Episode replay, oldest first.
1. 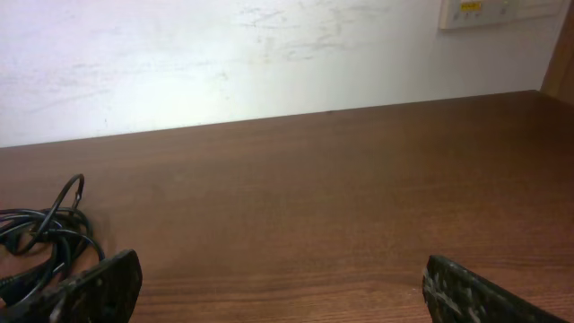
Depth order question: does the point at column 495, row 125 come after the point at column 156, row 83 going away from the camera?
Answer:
nope
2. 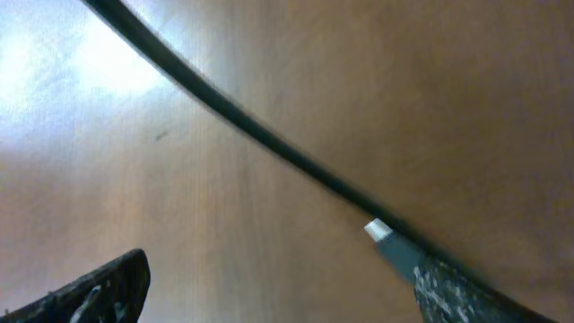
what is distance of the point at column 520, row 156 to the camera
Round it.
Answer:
0.15 m
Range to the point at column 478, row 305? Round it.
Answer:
0.06 m
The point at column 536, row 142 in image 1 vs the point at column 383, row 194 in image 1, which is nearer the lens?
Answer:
the point at column 383, row 194 in image 1
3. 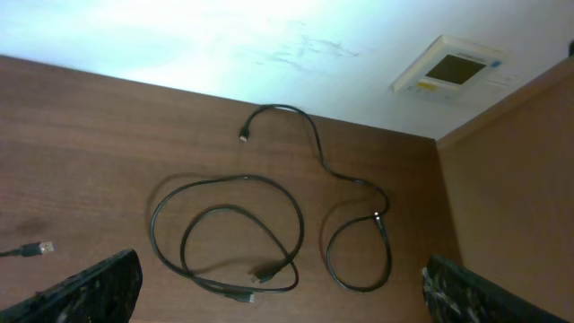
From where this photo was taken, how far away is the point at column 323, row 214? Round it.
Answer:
0.55 m
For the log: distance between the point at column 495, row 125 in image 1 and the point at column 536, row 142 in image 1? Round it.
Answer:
0.07 m
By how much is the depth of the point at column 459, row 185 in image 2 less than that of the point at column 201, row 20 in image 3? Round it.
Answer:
0.27 m
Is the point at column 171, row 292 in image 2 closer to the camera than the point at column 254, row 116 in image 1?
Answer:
yep
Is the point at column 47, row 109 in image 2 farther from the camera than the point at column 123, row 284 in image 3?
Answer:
yep
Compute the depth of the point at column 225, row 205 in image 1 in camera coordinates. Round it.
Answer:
0.38 m
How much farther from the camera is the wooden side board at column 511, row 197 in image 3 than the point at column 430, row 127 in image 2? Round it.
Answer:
0.39 m
